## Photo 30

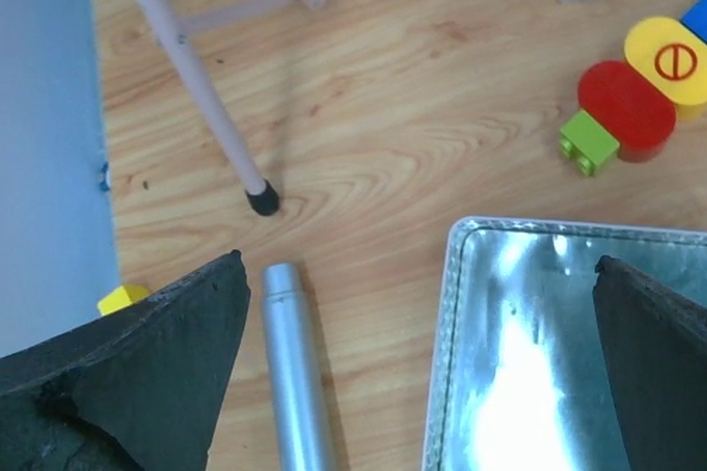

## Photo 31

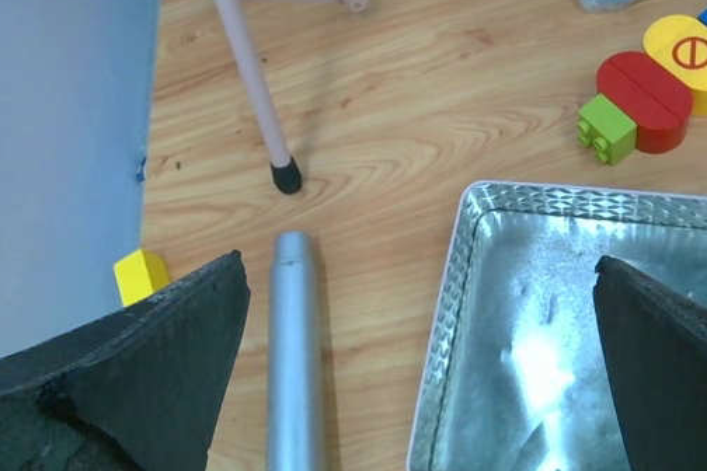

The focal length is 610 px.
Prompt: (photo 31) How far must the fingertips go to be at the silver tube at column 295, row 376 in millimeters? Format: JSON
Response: {"result_mm": 236}

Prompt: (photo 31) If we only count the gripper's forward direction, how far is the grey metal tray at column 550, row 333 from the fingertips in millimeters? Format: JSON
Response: {"result_mm": 81}

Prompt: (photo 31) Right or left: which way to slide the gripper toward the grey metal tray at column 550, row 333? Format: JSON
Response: {"result": "right"}

